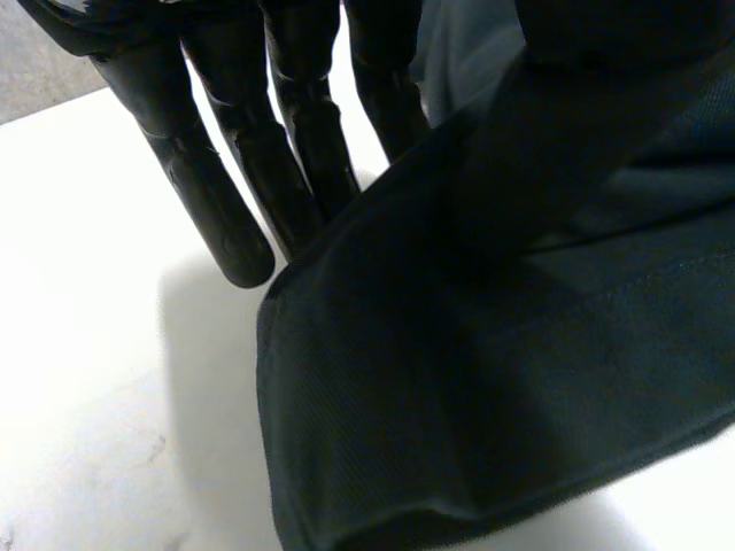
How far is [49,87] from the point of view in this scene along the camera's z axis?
513mm

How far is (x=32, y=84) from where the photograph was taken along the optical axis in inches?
19.92

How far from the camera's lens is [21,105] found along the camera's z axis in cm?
51.0

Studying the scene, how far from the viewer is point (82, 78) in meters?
0.521

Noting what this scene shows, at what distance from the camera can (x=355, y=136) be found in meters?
0.356
